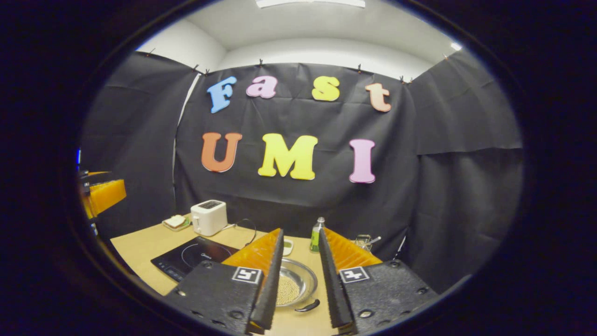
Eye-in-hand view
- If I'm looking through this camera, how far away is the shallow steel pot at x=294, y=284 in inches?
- About 15.0 inches.
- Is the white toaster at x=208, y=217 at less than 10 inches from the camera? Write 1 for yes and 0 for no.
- 0
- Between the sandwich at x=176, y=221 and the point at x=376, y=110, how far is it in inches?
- About 58.1 inches.
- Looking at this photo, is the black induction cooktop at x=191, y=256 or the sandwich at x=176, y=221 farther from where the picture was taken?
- The sandwich.
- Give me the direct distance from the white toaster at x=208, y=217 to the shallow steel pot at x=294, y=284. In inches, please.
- About 20.8 inches.
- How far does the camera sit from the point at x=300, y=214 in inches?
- About 35.6 inches.
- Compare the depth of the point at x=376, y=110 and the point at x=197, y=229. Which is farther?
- The point at x=376, y=110.
